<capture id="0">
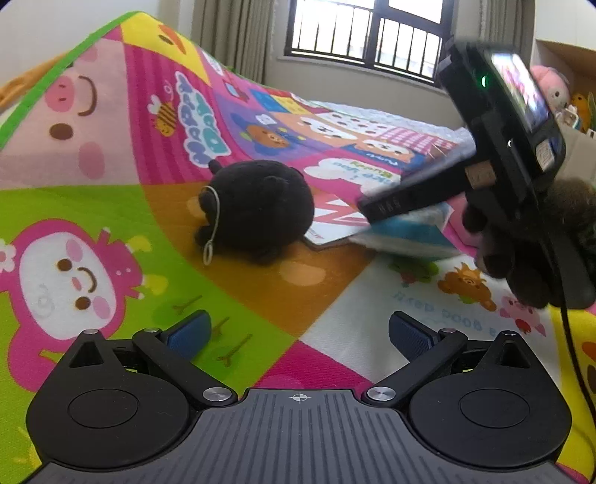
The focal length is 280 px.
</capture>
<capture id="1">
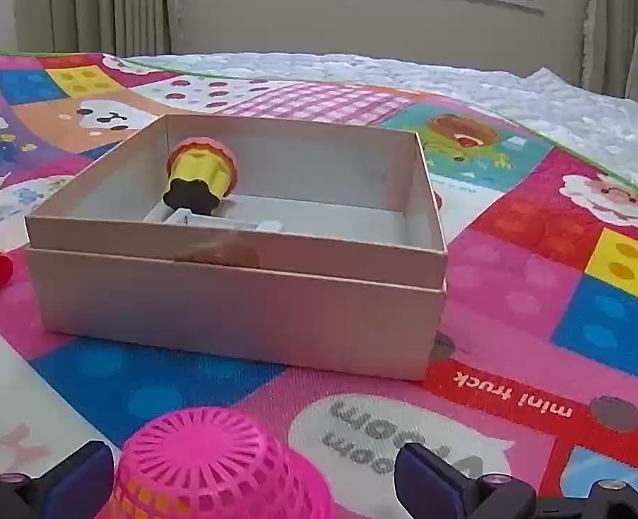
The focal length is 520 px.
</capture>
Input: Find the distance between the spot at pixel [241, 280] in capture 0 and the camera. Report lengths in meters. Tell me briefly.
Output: Looks like 0.195 m.
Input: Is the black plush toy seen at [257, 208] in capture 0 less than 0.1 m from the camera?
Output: No
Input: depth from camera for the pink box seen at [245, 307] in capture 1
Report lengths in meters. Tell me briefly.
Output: Roughly 0.231 m from the viewpoint.
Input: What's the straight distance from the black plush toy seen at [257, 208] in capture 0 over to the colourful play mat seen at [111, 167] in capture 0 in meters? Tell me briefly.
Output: About 0.133 m apart.
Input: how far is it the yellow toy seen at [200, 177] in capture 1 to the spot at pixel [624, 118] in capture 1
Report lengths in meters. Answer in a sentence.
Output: I get 1.035 m.
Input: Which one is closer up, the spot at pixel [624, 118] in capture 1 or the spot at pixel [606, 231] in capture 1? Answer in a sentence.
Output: The spot at pixel [606, 231] in capture 1 is closer.
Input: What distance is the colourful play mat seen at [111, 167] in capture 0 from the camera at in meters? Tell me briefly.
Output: 0.186 m.
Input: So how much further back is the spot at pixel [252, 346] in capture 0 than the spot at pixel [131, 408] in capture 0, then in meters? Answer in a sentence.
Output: Depth difference is 0.104 m.
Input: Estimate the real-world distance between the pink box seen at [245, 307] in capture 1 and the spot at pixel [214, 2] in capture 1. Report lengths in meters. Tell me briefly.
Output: ~2.088 m
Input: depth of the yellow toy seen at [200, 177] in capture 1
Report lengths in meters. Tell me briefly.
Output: 0.358 m.
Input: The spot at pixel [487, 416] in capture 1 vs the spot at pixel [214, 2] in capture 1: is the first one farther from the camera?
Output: No
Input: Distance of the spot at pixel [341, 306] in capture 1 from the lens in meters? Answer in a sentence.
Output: The spot at pixel [341, 306] in capture 1 sits about 0.227 m away.
